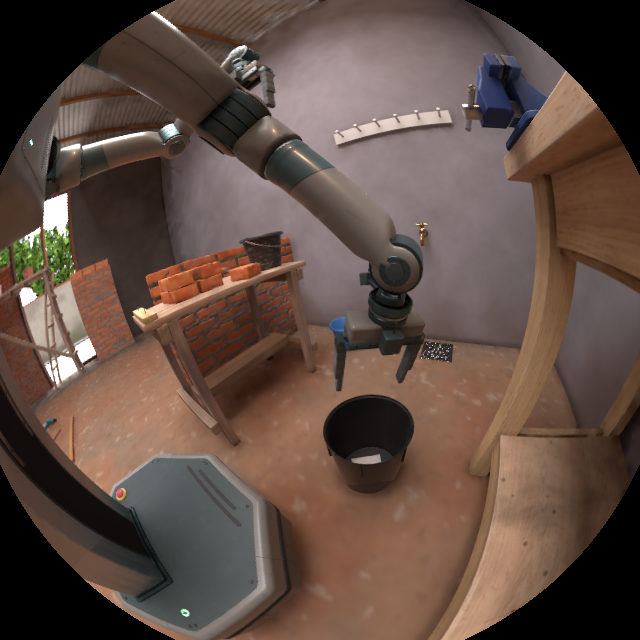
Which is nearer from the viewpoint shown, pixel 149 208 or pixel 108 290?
pixel 108 290

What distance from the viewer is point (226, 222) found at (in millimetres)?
1945

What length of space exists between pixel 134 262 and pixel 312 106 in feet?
11.494

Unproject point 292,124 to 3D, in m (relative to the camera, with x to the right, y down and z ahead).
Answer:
(-0.209, -1.486, 1.111)

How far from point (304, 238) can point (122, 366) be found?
2441 millimetres

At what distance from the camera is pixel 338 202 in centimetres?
22.8

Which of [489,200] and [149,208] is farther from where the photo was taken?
[149,208]

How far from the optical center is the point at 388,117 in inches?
31.52

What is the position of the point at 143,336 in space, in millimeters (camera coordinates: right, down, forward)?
(-2795, 261, 2526)

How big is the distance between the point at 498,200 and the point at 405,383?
3.670 feet

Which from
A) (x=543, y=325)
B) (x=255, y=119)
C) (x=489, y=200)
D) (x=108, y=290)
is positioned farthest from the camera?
(x=108, y=290)

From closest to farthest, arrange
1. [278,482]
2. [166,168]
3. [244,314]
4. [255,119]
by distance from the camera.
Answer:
[255,119] → [278,482] → [244,314] → [166,168]

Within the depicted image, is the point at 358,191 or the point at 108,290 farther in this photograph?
the point at 108,290

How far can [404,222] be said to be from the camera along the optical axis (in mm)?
1085

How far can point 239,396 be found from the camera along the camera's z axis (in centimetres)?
108.1

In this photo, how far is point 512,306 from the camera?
0.879 m

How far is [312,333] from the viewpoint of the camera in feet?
5.549

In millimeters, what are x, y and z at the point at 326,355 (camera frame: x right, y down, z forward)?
(42, 229, 1353)

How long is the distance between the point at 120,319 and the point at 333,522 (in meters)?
3.370

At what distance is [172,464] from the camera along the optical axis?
407 mm

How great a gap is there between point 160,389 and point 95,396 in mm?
999

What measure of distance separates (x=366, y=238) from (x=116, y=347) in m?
3.494

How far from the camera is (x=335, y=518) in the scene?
0.441 meters
